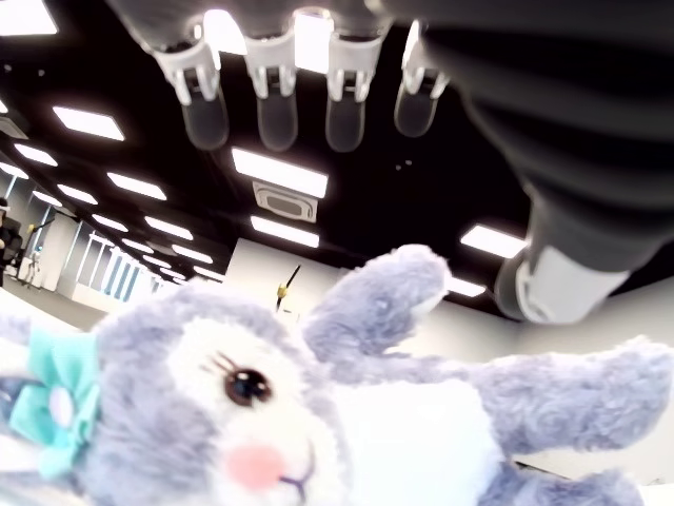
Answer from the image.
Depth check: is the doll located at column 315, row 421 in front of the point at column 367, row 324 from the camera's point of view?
Yep
